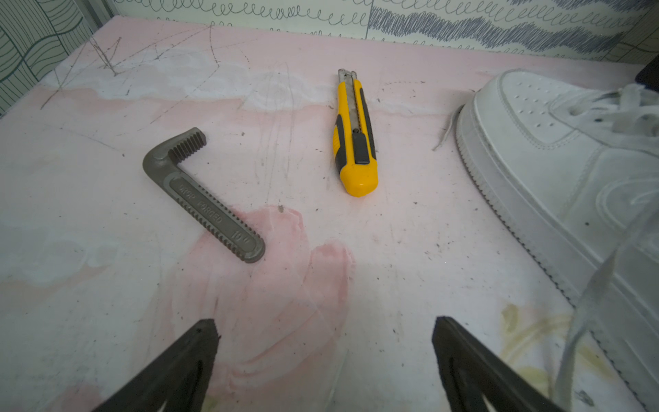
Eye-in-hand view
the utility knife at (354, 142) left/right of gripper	right
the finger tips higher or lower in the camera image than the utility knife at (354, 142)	lower
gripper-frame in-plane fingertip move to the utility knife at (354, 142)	right 24 millimetres; up 42 millimetres
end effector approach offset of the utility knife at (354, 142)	129 millimetres
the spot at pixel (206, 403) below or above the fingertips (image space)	below
